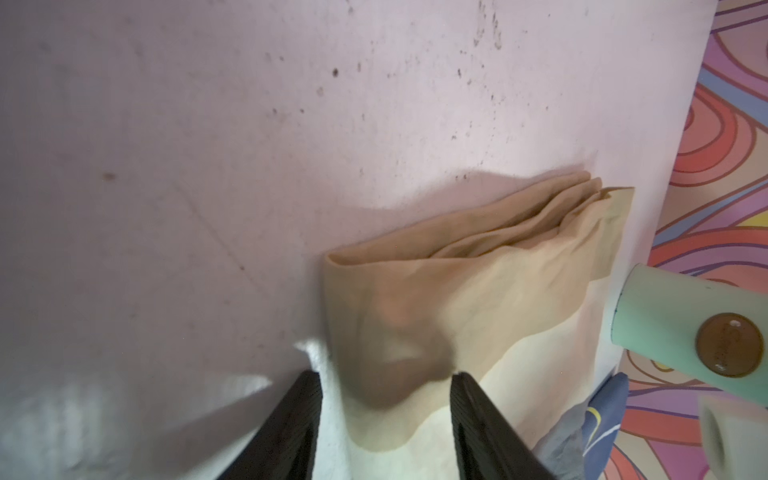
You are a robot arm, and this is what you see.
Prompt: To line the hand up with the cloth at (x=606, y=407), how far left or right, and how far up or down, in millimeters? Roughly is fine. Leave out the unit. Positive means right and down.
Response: +282, +247

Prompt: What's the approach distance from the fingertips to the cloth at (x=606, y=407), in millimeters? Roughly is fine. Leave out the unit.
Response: 149

